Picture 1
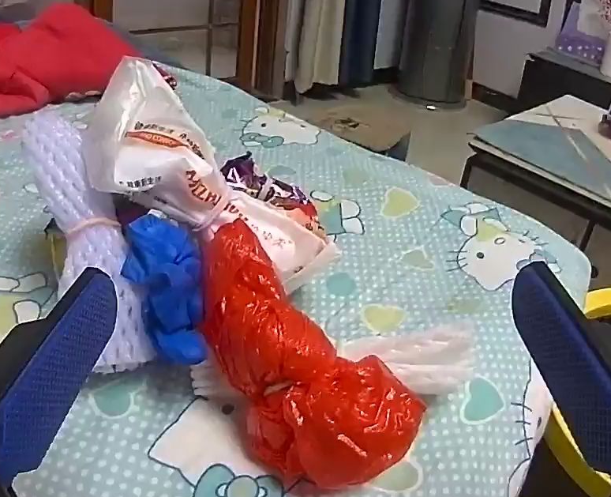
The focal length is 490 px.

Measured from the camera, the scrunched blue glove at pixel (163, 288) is 21.5 centimetres away.
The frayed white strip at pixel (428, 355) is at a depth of 22.9 centimetres.
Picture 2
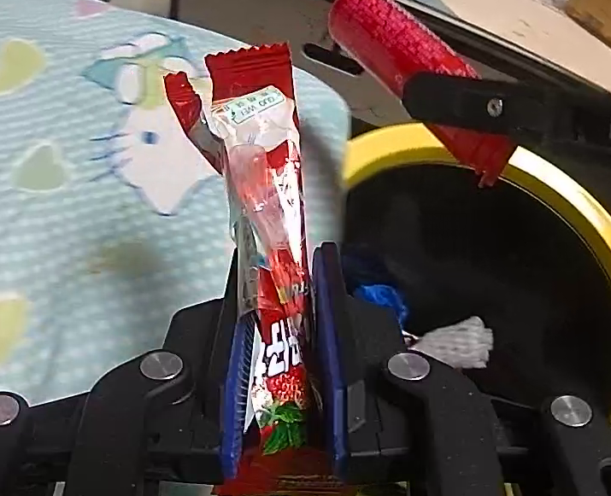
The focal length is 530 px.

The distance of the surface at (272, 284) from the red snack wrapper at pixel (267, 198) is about 1.9 centimetres.
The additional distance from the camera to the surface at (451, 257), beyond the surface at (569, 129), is 33.2 centimetres.
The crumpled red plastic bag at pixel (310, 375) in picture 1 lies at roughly 20.1 centimetres from the camera.
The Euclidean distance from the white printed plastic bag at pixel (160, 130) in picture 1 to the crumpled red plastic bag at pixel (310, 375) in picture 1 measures 13.9 centimetres.
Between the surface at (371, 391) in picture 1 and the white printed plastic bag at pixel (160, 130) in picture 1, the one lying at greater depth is the white printed plastic bag at pixel (160, 130) in picture 1.
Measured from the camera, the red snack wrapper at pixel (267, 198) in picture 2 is 11.0 centimetres away.
